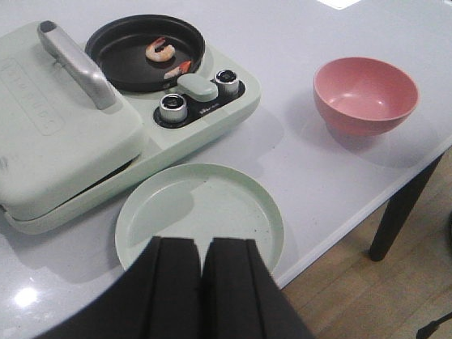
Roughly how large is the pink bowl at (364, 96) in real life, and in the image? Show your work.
True size ≈ 13.4 cm
Edge pixels: (314, 96), (418, 96)
Apparent size = 418 - 314 = 104 px
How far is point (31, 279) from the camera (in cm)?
42.7
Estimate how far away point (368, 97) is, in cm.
57.3
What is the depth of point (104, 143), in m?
0.408
